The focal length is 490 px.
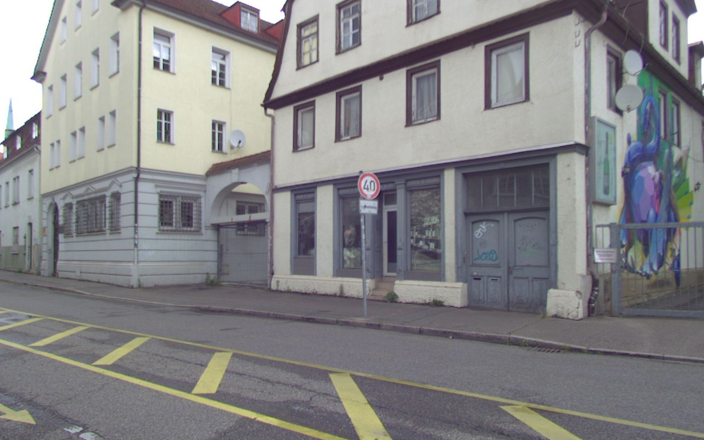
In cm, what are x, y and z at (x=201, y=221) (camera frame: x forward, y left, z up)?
(2043, 644, -7)

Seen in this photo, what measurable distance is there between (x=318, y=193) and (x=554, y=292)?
25.3ft

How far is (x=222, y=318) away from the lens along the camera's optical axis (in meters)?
11.2

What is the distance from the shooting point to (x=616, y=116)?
1310 cm

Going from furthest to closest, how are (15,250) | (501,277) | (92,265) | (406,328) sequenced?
(15,250) → (92,265) → (501,277) → (406,328)

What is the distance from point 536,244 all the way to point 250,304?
741 centimetres

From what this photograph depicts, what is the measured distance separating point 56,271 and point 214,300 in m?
15.5

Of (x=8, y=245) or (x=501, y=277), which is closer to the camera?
(x=501, y=277)

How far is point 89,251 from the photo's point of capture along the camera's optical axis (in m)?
20.9

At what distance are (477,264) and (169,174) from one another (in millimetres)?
12717

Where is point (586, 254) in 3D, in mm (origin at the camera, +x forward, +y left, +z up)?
(11311, -5040, -748)

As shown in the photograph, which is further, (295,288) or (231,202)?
(231,202)

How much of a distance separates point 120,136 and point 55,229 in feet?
33.4

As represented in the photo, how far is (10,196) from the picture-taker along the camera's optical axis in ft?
101

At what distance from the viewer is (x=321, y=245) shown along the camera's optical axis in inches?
624

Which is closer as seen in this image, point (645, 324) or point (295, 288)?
point (645, 324)

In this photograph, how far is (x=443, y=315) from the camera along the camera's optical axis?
1143 centimetres

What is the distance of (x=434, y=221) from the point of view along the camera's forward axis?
13.6 metres

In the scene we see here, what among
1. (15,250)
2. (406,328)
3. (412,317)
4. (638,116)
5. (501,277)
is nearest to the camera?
(406,328)

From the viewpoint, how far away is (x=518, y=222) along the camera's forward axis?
12.1 m

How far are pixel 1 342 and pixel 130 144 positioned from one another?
12.3m

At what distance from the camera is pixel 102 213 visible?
2074 centimetres

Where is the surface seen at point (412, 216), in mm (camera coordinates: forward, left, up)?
(13963, -1649, 102)
